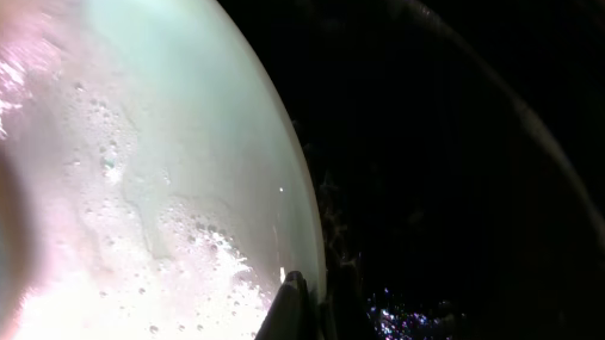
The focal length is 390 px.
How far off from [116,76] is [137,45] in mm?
11

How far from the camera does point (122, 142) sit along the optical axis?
0.10 m

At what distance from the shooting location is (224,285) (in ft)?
0.35

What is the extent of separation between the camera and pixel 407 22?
0.289ft

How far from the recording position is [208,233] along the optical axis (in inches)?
4.12

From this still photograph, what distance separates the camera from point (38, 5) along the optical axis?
4.04 inches

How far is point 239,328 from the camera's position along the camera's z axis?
0.355ft

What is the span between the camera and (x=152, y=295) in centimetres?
11.1

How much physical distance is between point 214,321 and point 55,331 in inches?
2.07

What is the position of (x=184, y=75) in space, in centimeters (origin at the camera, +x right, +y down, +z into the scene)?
(-3.0, -2.4, 9.9)

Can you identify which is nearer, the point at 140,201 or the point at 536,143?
the point at 536,143

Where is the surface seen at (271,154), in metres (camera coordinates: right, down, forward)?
(-0.008, -0.004, 0.098)

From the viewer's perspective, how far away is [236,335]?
0.11m

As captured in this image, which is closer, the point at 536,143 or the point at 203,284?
the point at 536,143

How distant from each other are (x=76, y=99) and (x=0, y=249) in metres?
0.06

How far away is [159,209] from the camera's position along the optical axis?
4.20 inches

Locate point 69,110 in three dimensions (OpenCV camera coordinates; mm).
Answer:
(-65, -17, 107)

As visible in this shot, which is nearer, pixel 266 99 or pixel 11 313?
pixel 266 99

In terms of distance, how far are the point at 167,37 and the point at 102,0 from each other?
20mm

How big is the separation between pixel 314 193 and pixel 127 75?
0.06 m
